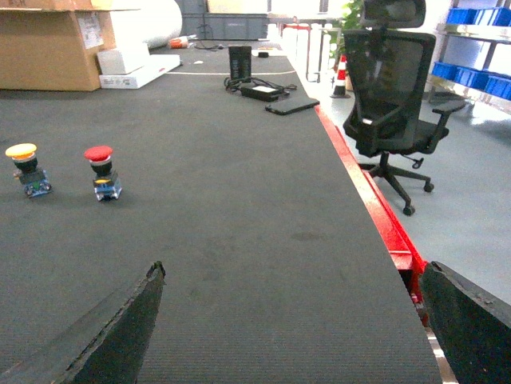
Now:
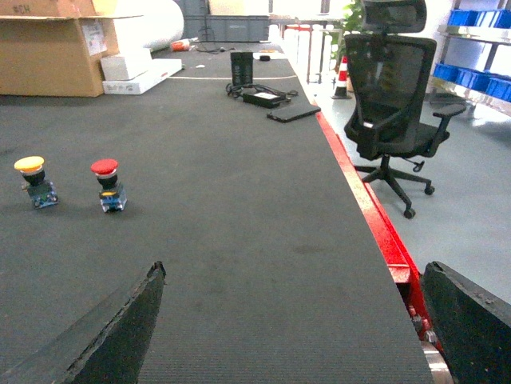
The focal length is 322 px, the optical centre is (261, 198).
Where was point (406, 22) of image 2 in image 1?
[406, 17]
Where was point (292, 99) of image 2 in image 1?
[291, 93]
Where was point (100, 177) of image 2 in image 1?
[93, 164]
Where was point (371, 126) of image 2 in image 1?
[370, 122]
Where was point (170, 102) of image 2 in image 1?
[167, 95]
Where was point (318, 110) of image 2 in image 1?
[317, 103]
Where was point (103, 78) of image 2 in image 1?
[100, 72]
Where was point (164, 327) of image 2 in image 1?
[158, 313]
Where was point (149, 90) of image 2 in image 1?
[147, 85]
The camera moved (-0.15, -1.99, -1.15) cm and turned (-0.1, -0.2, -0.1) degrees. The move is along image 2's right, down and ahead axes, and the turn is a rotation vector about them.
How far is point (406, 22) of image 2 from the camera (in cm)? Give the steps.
Same point in image 1: (406, 17)
Lens distortion: small
Corrected for the turn = (406, 17) rotated by (0.1, 0.2, 0.1) degrees = (408, 16)
Parallax in y = 16 - 22 = -6 px, too small to triangulate
Depth ≈ 143.5 cm
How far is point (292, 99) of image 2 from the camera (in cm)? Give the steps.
Same point in image 1: (291, 93)
Lens distortion: small
Corrected for the turn = (291, 93) rotated by (0.1, 0.2, 0.1) degrees = (292, 92)
Parallax in y = 92 - 99 = -7 px, too small to triangulate
Depth ≈ 111.2 cm
